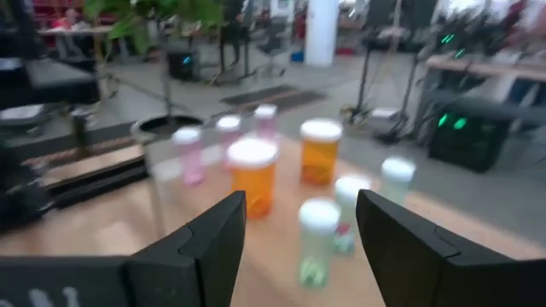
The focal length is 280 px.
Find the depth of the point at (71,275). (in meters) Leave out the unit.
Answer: 0.035
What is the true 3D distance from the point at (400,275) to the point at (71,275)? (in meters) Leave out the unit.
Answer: 0.074
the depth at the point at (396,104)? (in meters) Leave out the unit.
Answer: 3.011
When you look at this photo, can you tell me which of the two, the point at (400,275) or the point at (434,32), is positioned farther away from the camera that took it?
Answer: point at (434,32)
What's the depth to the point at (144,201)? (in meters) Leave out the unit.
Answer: 0.524
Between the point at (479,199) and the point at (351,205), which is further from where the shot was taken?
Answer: point at (479,199)
